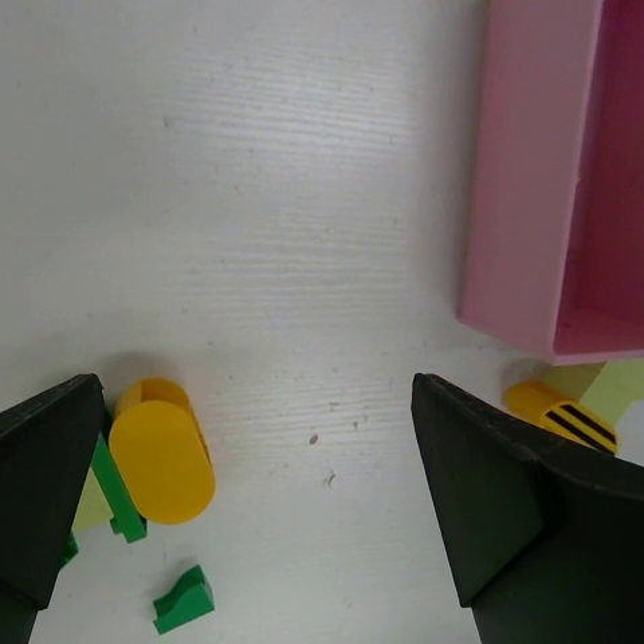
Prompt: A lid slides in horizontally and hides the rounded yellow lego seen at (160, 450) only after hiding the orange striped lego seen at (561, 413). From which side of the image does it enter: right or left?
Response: right

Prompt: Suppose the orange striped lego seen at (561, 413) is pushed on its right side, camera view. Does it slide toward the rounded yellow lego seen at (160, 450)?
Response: yes

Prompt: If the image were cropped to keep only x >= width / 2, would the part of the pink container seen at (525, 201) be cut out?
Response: no

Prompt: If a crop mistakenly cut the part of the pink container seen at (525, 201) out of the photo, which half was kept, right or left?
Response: left

